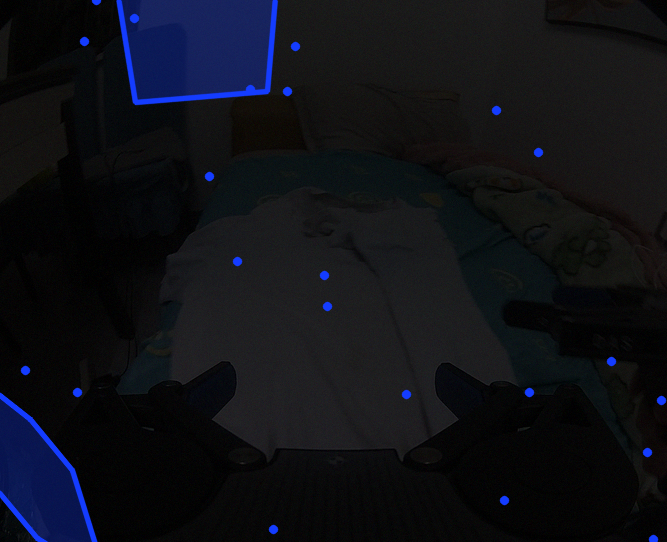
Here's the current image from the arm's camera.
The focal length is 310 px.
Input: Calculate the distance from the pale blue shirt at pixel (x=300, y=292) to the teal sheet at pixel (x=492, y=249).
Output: approximately 447 millimetres
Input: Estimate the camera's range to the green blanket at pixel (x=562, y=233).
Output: approximately 540 millimetres
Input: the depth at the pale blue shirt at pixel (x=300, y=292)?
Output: approximately 380 millimetres
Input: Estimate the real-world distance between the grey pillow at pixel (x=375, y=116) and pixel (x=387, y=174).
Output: approximately 264 millimetres
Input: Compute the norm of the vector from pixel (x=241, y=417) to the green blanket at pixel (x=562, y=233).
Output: approximately 688 millimetres
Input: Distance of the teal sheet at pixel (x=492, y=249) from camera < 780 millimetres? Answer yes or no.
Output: yes
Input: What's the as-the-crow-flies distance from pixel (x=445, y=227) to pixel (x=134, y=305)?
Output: approximately 933 millimetres
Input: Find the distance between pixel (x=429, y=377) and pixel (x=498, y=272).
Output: approximately 349 millimetres
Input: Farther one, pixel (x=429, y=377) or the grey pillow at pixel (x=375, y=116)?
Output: the grey pillow at pixel (x=375, y=116)
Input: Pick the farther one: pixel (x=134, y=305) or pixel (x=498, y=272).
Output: pixel (x=134, y=305)
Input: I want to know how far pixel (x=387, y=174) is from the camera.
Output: approximately 823 millimetres
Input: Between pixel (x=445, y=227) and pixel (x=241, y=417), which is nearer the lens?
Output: pixel (x=241, y=417)
